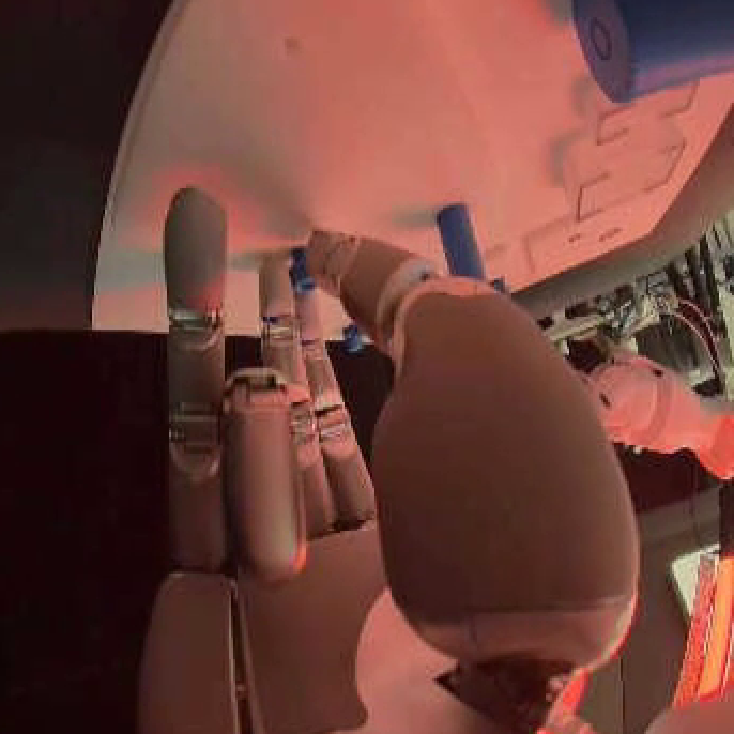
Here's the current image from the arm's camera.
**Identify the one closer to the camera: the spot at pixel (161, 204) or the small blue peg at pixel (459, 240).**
spot at pixel (161, 204)

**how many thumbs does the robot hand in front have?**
The hand in front has one thumb.

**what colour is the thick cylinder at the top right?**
Dark blue

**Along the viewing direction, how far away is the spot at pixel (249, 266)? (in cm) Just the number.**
14.0

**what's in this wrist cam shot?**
A robot hand with jointed fingers reaches toward a pale board with cylindrical pegs and outlined shapes on it, with another robot arm and some wiring off to the right under reddish light.

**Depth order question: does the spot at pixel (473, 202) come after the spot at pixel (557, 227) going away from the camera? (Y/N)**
N

